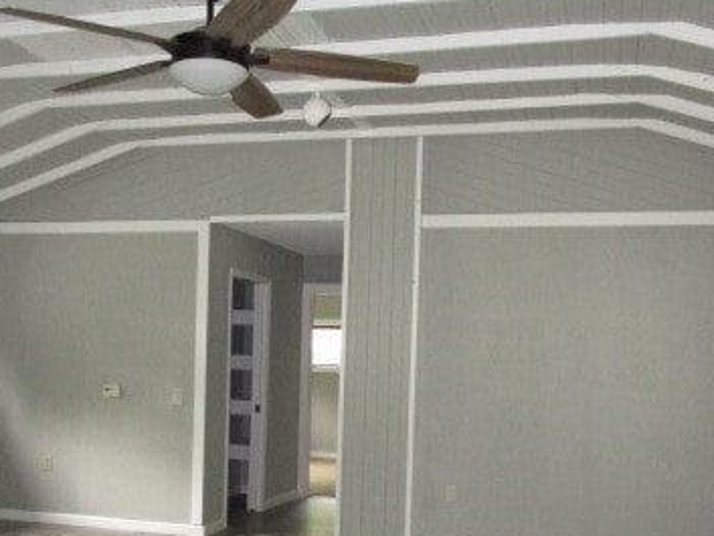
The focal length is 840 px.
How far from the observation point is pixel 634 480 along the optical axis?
570 cm

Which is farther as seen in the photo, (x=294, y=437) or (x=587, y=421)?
(x=294, y=437)

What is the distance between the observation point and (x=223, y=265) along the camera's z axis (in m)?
6.78

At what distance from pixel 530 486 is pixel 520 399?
0.60m

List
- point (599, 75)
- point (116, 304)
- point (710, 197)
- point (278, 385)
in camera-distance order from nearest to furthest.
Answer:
1. point (599, 75)
2. point (710, 197)
3. point (116, 304)
4. point (278, 385)

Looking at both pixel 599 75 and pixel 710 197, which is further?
pixel 710 197

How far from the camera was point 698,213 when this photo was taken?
18.7 feet

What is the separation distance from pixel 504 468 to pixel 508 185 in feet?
6.56

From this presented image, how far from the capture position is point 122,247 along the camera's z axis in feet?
22.2

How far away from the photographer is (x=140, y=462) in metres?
6.59

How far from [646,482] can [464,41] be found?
3.25 metres

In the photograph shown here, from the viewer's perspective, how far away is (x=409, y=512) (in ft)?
19.7

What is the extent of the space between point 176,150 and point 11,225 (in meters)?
1.60

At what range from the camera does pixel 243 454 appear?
7.77 metres

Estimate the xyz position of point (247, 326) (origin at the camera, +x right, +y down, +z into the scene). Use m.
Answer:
(-1.01, 0.54, 7.78)

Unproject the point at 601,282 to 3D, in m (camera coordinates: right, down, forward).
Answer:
(1.69, 0.10, 5.85)

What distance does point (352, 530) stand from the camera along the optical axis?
6092 mm

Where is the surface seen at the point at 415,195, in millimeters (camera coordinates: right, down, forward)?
(423, -526, 6131)

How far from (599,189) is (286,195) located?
7.50 ft

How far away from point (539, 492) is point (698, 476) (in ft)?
3.42

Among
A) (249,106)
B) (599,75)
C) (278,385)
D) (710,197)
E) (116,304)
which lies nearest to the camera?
(249,106)

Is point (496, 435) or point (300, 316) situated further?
point (300, 316)

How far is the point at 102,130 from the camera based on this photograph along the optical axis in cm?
610
